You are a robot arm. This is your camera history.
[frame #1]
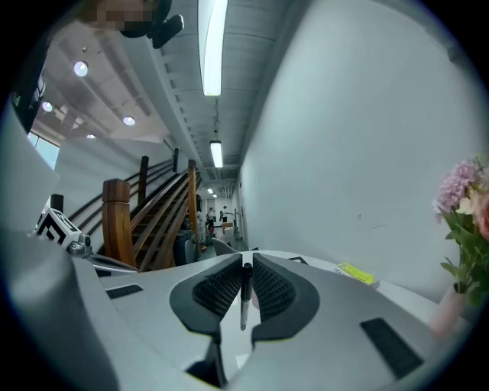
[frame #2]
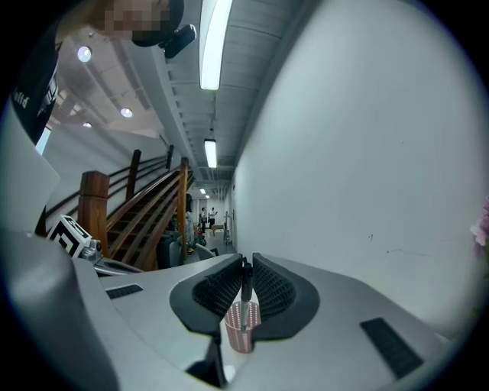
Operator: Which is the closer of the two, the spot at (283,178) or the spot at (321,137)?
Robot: the spot at (321,137)
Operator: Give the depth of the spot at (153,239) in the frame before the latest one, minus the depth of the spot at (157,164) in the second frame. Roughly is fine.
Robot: -102 inches
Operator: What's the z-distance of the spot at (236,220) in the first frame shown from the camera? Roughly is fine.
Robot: roughly 168 inches
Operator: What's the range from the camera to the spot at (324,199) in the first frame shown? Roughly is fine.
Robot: roughly 20 inches
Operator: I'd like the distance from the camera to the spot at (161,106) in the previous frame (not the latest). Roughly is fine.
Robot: roughly 43 inches
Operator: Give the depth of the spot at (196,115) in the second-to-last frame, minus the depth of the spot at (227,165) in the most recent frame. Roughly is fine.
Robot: -70 inches
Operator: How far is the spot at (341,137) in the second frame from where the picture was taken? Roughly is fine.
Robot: roughly 13 inches
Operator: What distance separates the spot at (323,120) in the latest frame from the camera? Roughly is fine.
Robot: roughly 16 inches
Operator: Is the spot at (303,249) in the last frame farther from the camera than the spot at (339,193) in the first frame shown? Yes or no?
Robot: yes
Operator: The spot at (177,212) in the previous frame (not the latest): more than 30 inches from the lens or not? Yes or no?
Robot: yes
